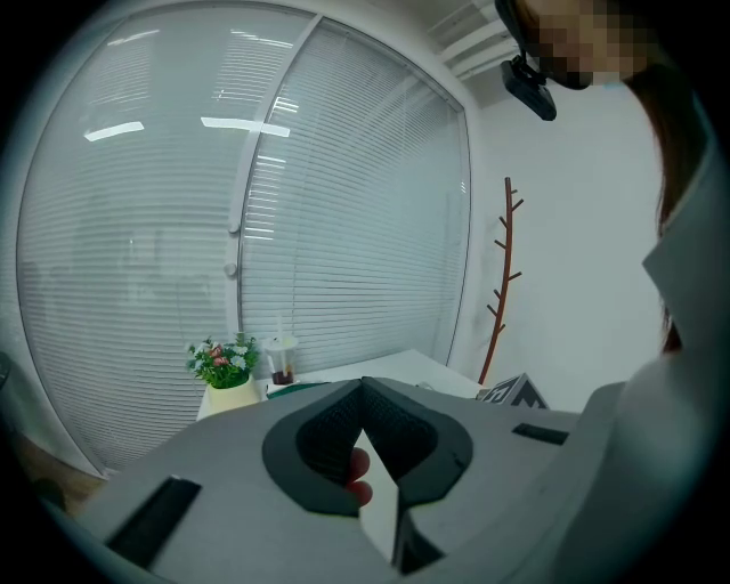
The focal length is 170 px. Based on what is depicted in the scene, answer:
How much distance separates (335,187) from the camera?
0.497 metres

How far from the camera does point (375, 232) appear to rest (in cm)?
59.9

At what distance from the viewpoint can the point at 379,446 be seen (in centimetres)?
7.9

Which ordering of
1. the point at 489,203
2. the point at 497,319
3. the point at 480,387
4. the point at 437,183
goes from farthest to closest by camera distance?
the point at 489,203 → the point at 497,319 → the point at 437,183 → the point at 480,387

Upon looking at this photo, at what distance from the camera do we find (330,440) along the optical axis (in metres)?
0.067

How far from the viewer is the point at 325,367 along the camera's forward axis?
0.577 m

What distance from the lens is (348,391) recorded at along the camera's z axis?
88mm

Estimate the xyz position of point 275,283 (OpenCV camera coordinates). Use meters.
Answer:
(-0.258, -0.024, 0.463)

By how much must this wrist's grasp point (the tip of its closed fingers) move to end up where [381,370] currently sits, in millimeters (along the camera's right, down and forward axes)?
(51, 226, 469)

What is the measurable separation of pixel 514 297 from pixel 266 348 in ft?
4.091

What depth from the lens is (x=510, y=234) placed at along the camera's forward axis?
75.0 centimetres

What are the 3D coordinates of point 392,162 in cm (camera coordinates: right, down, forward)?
(11.1, -51.3, 58.4)

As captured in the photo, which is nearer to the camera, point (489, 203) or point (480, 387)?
point (480, 387)

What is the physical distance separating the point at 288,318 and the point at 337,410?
47.7 cm

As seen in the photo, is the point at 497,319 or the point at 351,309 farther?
the point at 497,319

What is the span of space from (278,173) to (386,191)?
0.377 m

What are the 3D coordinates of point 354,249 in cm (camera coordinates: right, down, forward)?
(-3.6, -14.4, 56.8)

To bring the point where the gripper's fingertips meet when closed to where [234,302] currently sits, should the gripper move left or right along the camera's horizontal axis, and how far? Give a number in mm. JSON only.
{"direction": "left", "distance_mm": 351}

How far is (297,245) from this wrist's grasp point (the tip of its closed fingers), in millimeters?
459

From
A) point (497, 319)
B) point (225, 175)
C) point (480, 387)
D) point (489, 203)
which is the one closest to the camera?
point (225, 175)

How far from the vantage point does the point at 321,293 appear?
53.7cm

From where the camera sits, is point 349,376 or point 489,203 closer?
point 349,376

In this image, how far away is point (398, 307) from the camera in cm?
71.2

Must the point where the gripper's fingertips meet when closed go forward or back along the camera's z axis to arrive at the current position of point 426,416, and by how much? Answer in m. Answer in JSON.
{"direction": "back", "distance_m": 0.051}

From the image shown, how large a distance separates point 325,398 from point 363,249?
0.546m

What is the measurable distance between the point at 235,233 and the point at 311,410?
0.469 m

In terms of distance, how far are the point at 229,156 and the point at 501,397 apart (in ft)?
2.408
